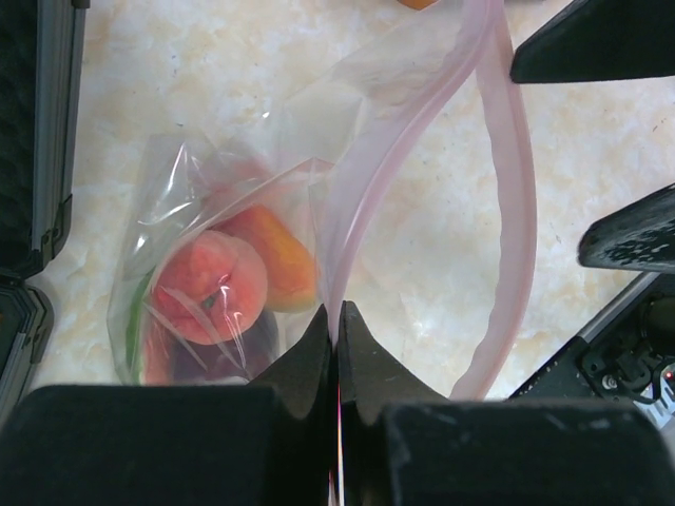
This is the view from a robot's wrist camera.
Relative to the camera, point column 394, row 354 sits at a depth of 15.6 inches.
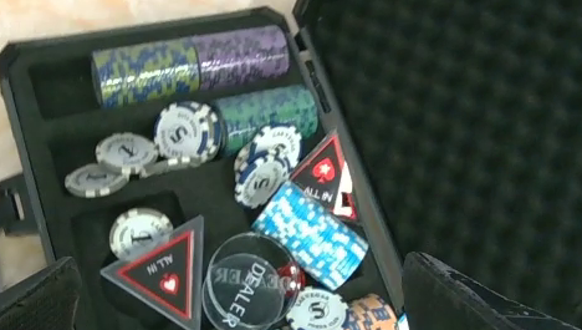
Relative to the camera, point column 61, row 183 sits at a depth of 12.5 inches.
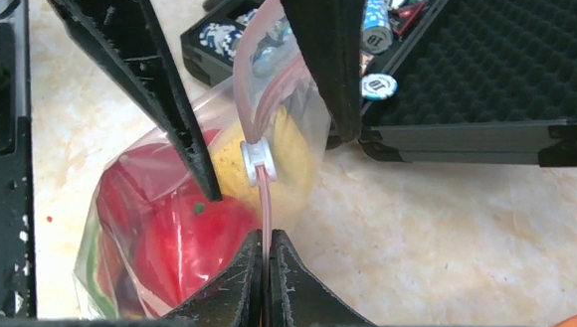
Relative to the camera, point column 353, row 61 sits at a depth of 5.2 inches.
